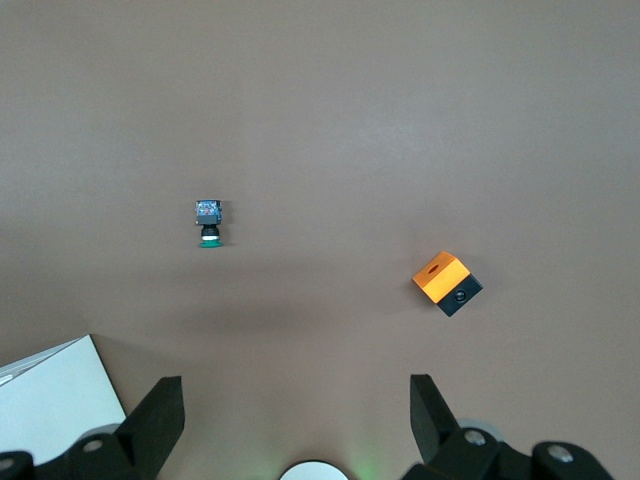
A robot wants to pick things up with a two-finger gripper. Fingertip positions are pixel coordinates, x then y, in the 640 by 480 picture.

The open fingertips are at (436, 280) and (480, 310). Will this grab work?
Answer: No

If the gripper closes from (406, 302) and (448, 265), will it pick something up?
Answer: No

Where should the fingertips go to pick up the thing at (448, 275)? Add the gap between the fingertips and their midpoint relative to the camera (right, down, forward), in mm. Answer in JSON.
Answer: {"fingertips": [[426, 302], [468, 264]], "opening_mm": 90, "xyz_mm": [203, 68, 626]}

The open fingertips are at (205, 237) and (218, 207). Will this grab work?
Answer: No

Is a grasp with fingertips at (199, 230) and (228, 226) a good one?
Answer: Yes

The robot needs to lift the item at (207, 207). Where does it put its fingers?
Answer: [[195, 221], [228, 223]]

